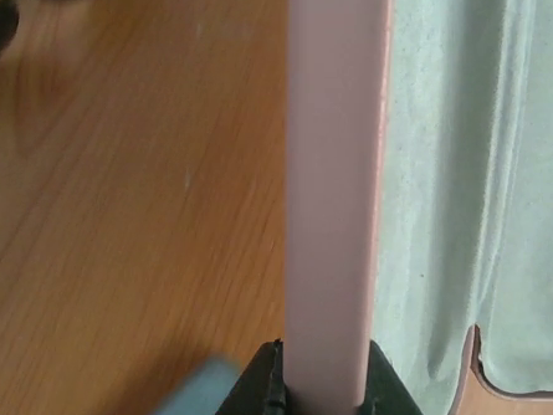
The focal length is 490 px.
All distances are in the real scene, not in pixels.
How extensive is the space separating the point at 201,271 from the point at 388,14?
222 millimetres

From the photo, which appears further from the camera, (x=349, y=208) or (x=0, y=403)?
(x=0, y=403)

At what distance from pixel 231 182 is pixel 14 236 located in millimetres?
116

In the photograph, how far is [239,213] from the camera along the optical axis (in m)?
0.267

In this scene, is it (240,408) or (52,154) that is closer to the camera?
(240,408)

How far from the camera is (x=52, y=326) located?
0.255 metres

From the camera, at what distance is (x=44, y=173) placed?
0.877 feet

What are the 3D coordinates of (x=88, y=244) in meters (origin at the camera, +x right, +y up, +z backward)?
(-0.098, -0.019, -0.262)

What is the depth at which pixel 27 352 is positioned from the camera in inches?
9.96

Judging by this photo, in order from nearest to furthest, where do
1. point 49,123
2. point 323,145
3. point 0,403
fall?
point 323,145 < point 0,403 < point 49,123

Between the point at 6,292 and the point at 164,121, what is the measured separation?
0.392 ft

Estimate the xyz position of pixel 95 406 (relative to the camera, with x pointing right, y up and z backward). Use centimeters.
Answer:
(-9.0, -9.9, -25.0)

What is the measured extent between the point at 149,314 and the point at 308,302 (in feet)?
0.683

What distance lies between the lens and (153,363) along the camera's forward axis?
254 millimetres

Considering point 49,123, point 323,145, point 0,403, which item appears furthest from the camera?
point 49,123

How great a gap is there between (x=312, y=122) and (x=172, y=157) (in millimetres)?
220

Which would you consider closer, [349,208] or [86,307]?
[349,208]

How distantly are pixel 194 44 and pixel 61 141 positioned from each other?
0.091m

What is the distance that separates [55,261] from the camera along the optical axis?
0.854ft

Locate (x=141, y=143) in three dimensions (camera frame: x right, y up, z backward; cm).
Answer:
(-7.4, 3.5, -27.1)

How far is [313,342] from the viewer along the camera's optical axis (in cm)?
6.7

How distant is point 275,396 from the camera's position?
2.82 inches

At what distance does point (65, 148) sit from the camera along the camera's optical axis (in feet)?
0.885
